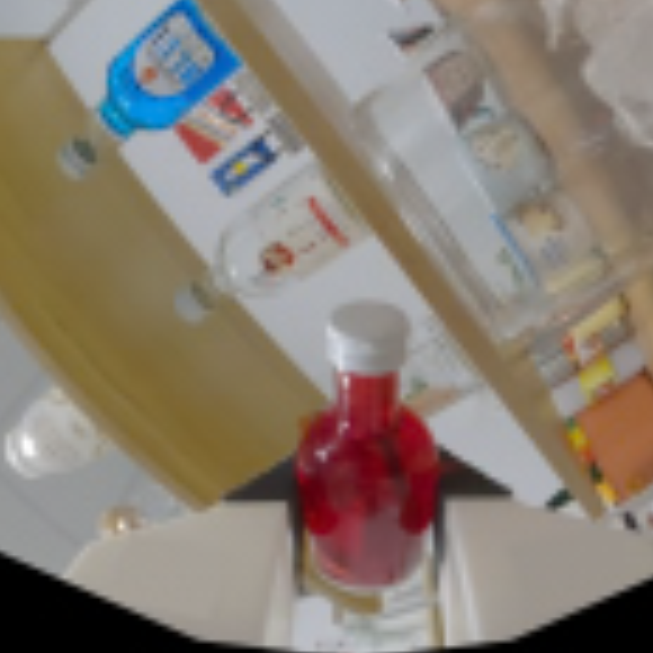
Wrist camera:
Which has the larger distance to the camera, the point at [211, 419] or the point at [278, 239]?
The point at [211, 419].
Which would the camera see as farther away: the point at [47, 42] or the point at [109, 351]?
The point at [47, 42].
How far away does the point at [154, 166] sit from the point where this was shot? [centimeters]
Approx. 197 centimeters.
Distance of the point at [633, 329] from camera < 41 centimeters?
No.
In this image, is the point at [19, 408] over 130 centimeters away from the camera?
Yes.
